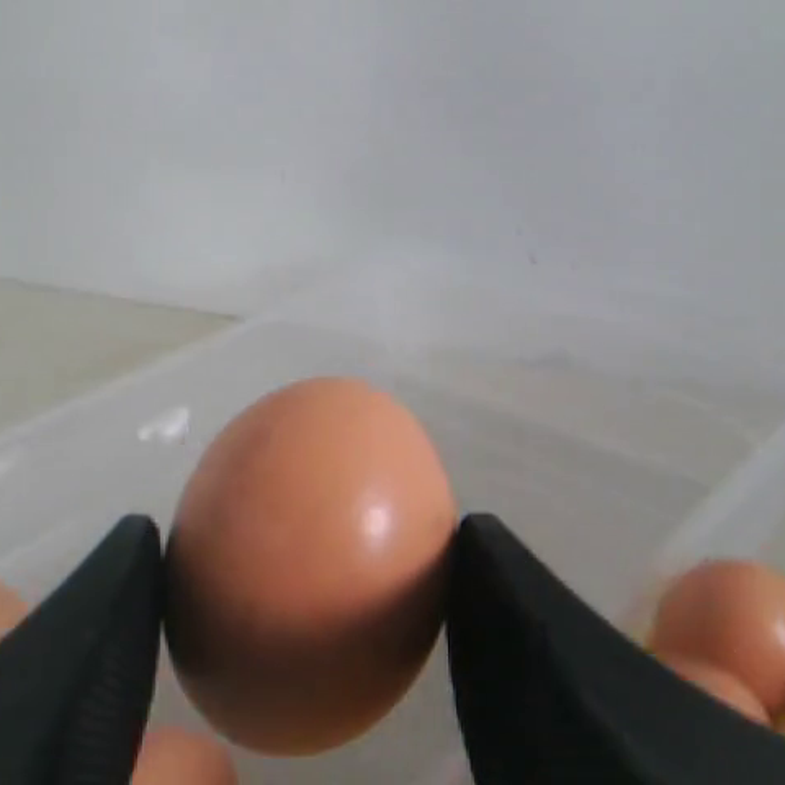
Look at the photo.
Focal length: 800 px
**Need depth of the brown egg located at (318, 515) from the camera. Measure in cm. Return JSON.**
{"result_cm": 10.5}

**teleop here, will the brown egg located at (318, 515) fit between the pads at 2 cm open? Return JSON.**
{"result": false}

